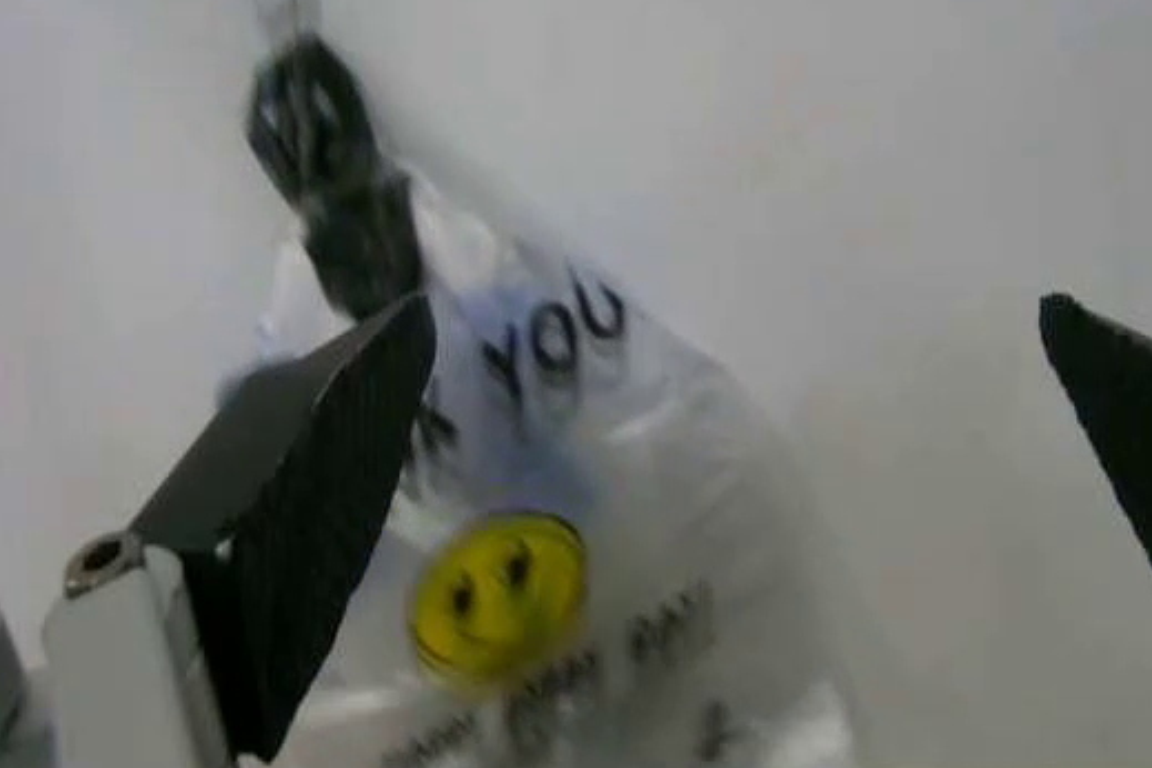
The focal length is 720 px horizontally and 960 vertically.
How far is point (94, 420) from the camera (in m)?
0.48
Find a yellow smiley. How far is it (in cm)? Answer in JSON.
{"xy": [496, 609], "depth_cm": 40.0}
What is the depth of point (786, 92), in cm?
36.9
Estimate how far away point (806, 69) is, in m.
0.36
